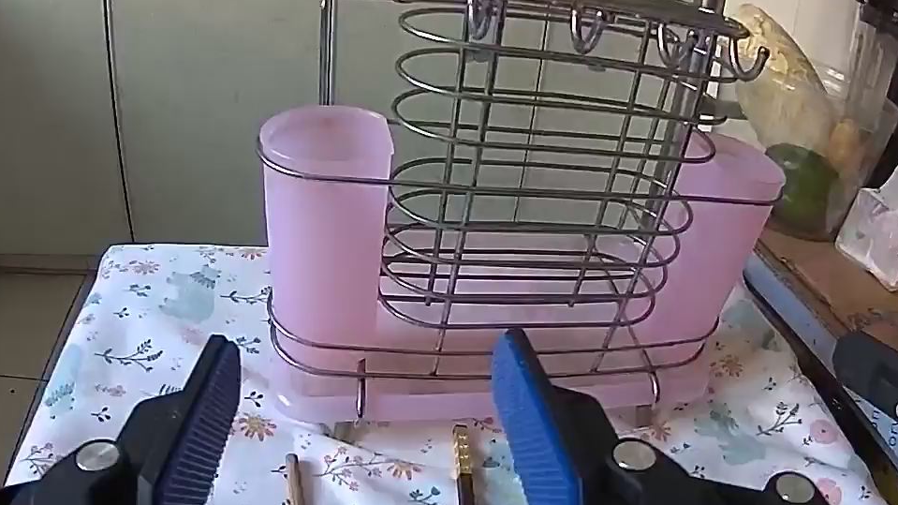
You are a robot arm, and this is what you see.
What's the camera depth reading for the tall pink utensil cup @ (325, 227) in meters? 0.255 meters.
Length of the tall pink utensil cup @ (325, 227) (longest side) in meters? 0.136 meters.
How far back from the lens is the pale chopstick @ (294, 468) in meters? 0.279 meters.
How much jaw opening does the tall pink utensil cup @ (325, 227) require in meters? 0.054 meters.
